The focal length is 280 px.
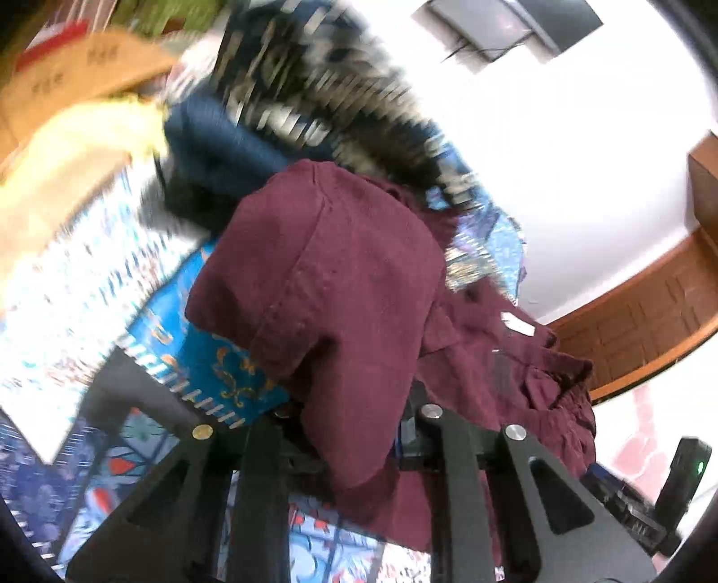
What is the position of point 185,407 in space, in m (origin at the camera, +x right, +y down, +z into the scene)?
(-0.118, 0.080, 0.146)

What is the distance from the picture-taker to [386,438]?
0.073 m

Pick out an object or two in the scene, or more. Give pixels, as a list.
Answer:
- cardboard box (80, 67)
- maroon garment (336, 277)

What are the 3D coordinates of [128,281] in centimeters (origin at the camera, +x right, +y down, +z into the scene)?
(-17.2, -0.6, 15.2)

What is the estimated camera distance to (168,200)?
0.189 m

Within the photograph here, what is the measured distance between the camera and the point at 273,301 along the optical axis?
69mm

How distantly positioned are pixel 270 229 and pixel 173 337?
151 mm

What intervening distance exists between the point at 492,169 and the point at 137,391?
1568 mm

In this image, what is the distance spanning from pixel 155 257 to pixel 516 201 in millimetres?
1652

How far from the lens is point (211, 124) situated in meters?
0.118

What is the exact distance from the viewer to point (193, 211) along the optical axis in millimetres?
198

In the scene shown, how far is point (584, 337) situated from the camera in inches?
62.29

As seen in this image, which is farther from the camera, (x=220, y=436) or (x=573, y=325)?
(x=573, y=325)

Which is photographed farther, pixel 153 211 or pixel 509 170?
pixel 509 170

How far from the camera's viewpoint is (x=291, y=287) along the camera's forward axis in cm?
6.9

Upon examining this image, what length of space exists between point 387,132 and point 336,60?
49mm

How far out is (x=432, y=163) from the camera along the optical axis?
139mm
